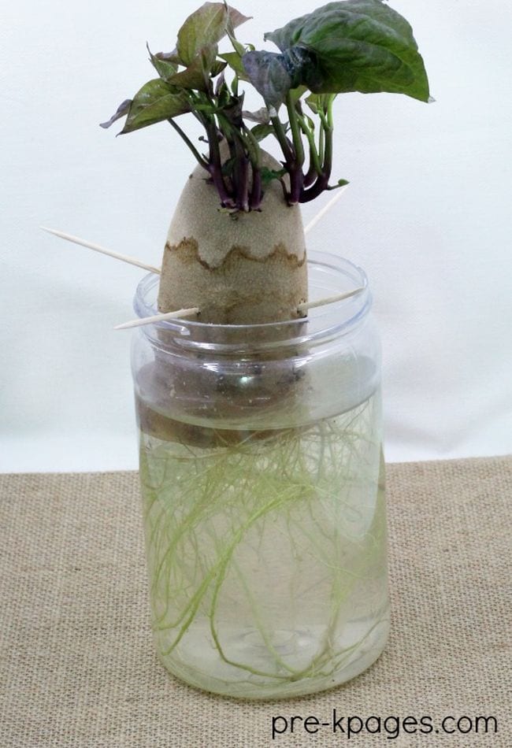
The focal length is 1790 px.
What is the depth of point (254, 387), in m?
0.60
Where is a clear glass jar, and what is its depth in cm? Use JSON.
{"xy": [265, 492], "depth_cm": 62.0}
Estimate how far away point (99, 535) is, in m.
0.74
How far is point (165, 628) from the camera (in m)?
0.65
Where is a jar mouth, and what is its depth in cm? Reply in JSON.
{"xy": [270, 334], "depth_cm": 60.0}
